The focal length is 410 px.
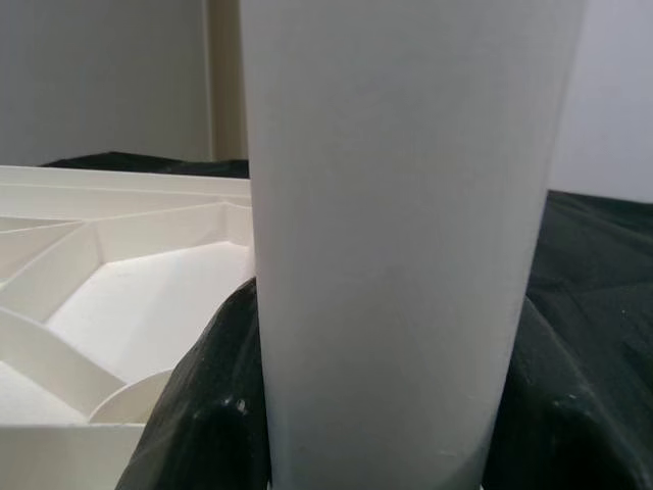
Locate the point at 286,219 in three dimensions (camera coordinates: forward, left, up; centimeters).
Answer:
(5.4, 0.5, 0.3)

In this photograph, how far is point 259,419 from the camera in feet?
0.195

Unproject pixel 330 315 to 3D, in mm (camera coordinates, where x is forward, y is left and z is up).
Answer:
(54, 0, -10)

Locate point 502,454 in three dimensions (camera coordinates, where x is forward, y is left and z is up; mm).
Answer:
(59, -25, -31)

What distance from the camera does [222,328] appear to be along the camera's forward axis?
0.066 meters

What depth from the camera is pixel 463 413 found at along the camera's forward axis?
0.184 feet

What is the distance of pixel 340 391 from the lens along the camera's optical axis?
0.055 metres

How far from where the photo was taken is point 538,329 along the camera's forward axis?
6.3cm

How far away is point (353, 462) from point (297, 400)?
12 mm

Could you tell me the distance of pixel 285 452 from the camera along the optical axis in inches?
2.44

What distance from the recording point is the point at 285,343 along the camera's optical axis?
0.057m

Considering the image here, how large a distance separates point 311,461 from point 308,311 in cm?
2.4

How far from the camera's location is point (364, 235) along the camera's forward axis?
5.2 centimetres

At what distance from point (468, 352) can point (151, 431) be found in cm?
4.5

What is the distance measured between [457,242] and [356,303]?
0.049 feet

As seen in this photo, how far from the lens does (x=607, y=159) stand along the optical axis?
1.523 ft

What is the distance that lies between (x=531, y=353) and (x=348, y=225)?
0.033m
